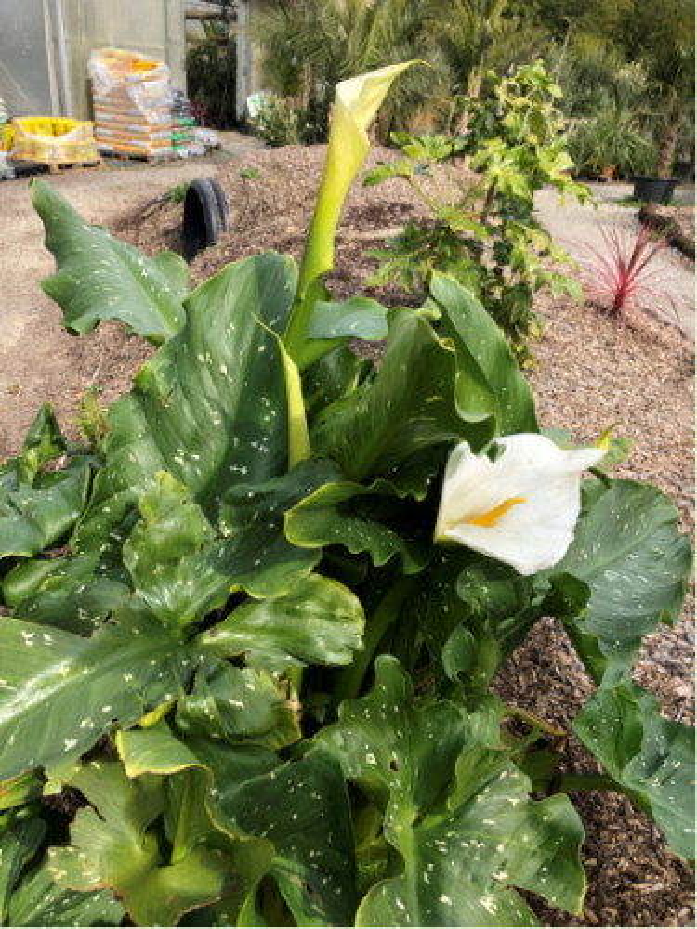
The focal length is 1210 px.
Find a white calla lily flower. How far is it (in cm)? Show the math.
Location: (515, 500)
Endpoints: (437, 523), (603, 456)
Apparent span = √((603 - 437)² + (523 - 456)²) = 179 px
Physical span ≈ 17.5 cm
Depth = focal length · physical span / apparent span = 1210 · 17.5 / 179 = 118.3 cm
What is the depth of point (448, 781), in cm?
124.8
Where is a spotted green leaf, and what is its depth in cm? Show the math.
Location: (203, 402)
Endpoints: (106, 558), (289, 261)
Apparent span = √((289 - 106)² + (558 - 261)²) = 349 px
Physical span ≈ 39.4 cm
Depth = focal length · physical span / apparent span = 1210 · 39.4 / 349 = 136.6 cm
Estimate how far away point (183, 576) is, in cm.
125.6
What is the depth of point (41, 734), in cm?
118.1
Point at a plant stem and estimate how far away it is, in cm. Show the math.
Location: (370, 641)
Endpoints: (331, 712), (406, 578)
Apparent span = √((406 - 331)² + (712 - 578)²) = 154 px
Physical span ≈ 17.4 cm
Depth = focal length · physical span / apparent span = 1210 · 17.4 / 154 = 136.7 cm
